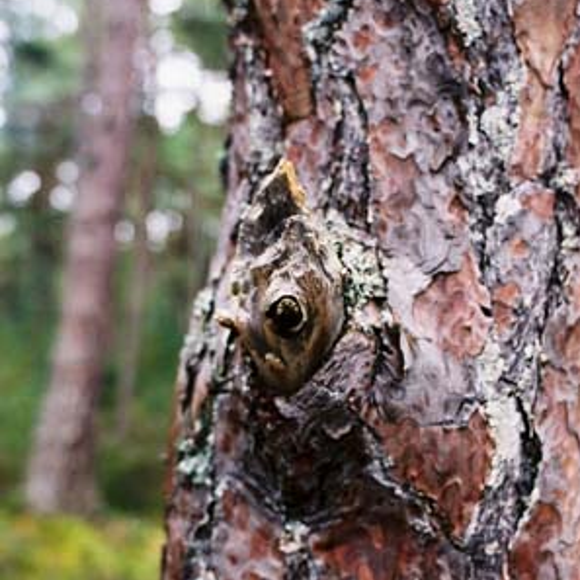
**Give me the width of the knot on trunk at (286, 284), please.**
Just about 73 mm.

